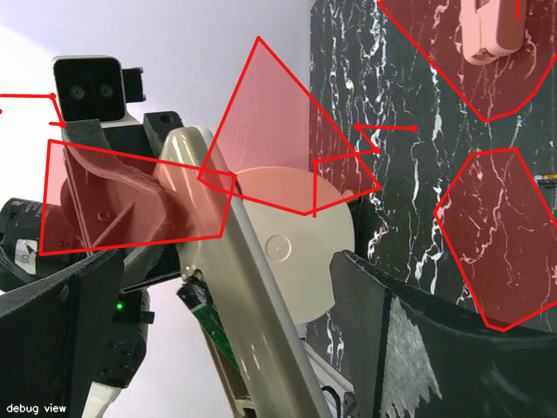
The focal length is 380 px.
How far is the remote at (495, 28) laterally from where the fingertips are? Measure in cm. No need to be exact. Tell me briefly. Estimate: 22 cm right.
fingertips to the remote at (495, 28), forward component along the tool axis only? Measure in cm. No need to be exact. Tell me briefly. Roughly 23 cm.
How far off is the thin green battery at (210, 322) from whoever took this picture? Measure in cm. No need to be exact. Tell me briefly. Approximately 14 cm.
